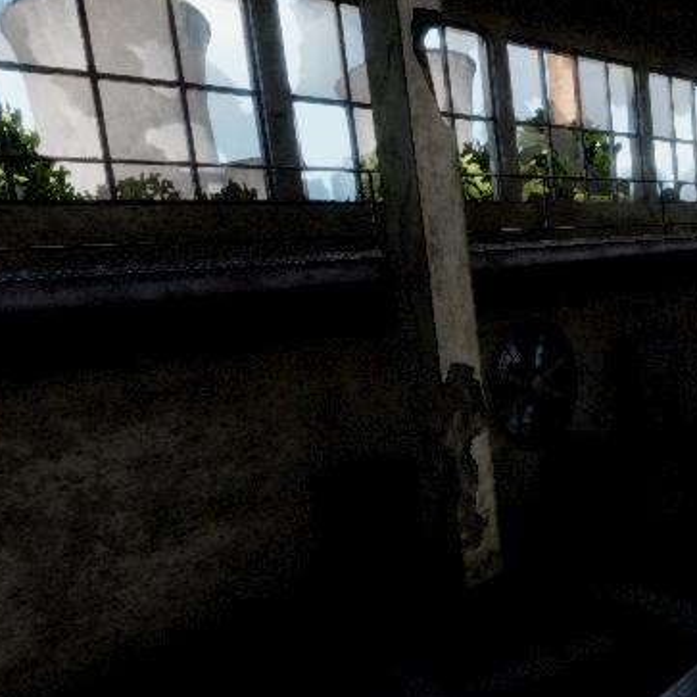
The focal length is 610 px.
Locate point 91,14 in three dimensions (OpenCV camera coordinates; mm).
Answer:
(-28574, -37068, 71901)

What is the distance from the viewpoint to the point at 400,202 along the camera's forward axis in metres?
5.04

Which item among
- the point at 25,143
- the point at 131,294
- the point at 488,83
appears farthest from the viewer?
the point at 25,143

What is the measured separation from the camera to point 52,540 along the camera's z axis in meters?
6.03

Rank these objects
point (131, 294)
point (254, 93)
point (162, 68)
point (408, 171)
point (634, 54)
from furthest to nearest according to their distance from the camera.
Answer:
point (162, 68) → point (634, 54) → point (254, 93) → point (408, 171) → point (131, 294)

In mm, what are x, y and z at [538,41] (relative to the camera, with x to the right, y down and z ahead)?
(3146, -5049, 10340)

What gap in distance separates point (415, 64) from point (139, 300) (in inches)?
108

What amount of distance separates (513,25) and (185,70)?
77.6 meters

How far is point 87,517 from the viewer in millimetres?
6210

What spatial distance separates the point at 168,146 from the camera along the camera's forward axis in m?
75.2

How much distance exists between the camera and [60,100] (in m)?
73.7

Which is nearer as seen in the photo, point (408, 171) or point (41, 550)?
point (408, 171)

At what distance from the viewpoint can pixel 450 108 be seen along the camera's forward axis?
9.25 metres

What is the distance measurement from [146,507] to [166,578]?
82cm

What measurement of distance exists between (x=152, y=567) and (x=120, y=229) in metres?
3.58

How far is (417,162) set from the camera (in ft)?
15.9

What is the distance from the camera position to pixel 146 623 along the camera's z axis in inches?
255

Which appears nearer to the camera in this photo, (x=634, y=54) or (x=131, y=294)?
(x=131, y=294)

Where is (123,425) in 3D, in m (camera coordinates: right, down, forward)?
(-2.33, 0.81, 6.44)

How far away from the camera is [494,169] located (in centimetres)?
996

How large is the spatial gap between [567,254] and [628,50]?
24.0 ft

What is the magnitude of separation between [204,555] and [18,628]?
6.14ft

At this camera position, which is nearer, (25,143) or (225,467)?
(225,467)
